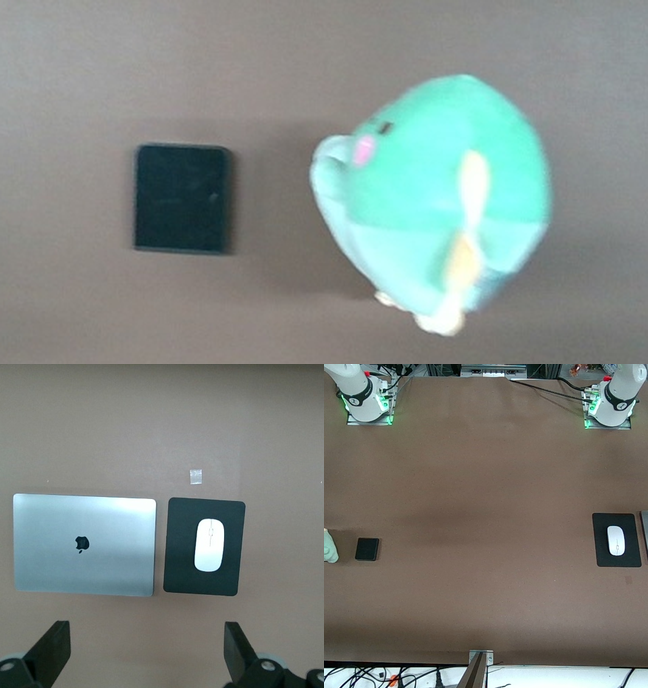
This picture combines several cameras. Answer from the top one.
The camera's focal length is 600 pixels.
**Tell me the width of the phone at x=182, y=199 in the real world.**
Around 0.079 m, I'd say.

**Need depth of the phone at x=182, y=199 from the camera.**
Roughly 0.472 m.

